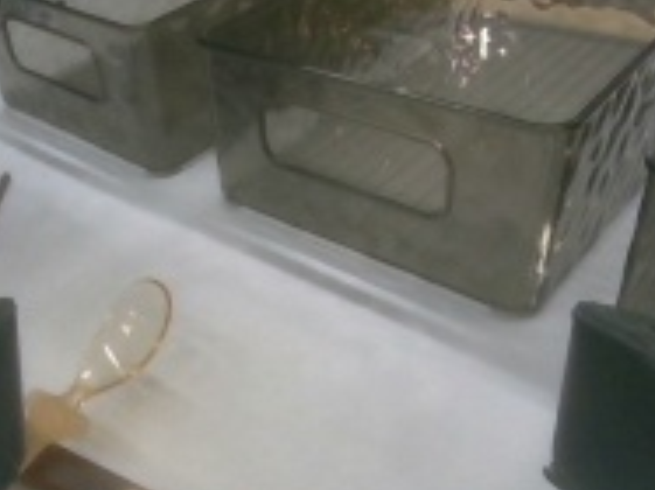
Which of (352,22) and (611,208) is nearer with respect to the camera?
(611,208)

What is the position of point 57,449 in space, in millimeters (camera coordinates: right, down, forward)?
(-84, 64, 226)

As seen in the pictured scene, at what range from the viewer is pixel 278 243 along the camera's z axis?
324mm

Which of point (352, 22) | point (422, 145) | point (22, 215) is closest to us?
point (422, 145)

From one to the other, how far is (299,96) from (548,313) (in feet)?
0.392

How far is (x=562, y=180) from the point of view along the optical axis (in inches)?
9.87

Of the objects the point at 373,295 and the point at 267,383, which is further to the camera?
the point at 373,295

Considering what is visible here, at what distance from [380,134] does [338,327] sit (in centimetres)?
7.1

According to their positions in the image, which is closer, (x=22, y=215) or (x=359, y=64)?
(x=22, y=215)

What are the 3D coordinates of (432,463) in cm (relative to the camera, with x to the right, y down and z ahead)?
(3.1, 6.6, 23.2)

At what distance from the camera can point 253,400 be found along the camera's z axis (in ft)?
0.829

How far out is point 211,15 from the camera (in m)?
0.352

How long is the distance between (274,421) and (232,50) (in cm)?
14.3

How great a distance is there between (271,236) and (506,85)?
175mm

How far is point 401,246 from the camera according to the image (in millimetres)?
297

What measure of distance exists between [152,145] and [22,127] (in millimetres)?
109

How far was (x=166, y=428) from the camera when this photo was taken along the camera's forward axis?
0.243 m

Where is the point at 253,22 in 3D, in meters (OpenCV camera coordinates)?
(-0.033, -0.096, 0.333)

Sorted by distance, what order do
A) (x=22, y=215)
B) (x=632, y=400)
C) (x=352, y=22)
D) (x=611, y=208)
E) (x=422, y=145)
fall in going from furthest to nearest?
(x=352, y=22), (x=22, y=215), (x=611, y=208), (x=422, y=145), (x=632, y=400)

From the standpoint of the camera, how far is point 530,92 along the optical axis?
0.421 metres

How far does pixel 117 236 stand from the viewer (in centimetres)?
33.2

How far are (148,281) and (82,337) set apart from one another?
3.7 cm

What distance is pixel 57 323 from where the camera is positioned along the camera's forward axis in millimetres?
285
